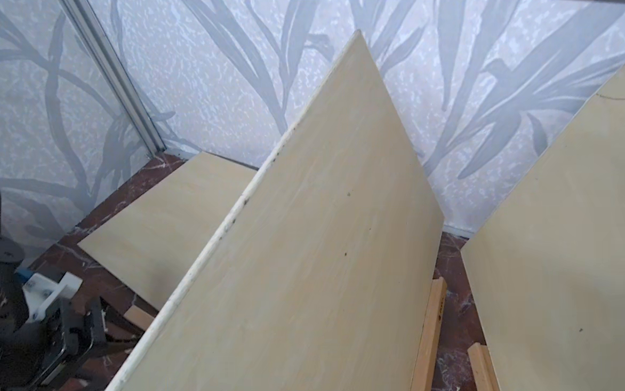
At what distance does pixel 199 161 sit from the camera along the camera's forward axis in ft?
2.76

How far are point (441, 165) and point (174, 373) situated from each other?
49.0cm

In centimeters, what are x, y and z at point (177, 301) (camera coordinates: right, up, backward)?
(-7.4, -5.7, -21.1)

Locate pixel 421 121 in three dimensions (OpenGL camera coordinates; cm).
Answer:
(17.1, 10.5, -54.6)

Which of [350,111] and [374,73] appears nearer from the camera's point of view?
[350,111]

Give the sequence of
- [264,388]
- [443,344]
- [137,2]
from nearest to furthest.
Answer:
[264,388]
[443,344]
[137,2]

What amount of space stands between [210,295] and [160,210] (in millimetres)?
572

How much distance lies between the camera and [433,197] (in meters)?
0.53

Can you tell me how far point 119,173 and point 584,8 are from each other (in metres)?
0.93

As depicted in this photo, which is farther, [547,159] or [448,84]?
[448,84]

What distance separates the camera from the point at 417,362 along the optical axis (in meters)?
0.44

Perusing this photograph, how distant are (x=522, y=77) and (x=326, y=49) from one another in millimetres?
280

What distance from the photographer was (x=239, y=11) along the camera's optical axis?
60.0cm

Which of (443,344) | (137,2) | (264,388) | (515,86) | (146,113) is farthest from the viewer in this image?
(146,113)

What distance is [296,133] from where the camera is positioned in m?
0.31

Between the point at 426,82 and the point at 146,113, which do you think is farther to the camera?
the point at 146,113

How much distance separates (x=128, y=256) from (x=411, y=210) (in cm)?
51.0

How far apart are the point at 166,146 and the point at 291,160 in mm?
744

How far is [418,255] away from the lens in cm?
47.6

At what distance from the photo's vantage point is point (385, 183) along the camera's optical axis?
41.9 cm

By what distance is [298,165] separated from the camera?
302mm

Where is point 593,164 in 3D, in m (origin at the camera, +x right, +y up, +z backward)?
(0.277, 0.029, -0.322)

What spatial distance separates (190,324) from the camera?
21.3 cm
